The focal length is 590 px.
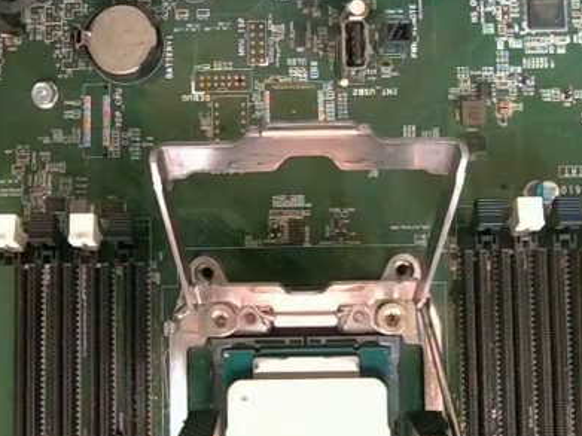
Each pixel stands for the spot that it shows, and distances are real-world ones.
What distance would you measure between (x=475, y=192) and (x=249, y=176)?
6.4cm

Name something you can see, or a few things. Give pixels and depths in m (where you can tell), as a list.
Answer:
- green motherboard (296, 63): 0.169 m
- cpu cover (311, 148)

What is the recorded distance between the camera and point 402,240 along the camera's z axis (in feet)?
0.550

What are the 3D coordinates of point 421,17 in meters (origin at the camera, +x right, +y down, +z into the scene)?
(0.038, -0.058, 0.171)

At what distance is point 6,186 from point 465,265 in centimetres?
13.2

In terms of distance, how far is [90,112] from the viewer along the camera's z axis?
6.63 inches

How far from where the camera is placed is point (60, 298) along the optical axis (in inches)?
6.43

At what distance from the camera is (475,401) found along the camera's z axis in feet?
0.540

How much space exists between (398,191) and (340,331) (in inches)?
1.67

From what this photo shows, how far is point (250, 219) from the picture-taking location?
167 millimetres

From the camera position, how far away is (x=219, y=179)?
168mm

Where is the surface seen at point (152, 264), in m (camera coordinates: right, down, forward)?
(-0.039, 0.013, 0.166)

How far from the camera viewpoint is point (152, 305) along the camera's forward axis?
16.5 cm

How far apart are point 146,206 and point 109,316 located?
32 millimetres

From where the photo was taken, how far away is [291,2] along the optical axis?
170mm
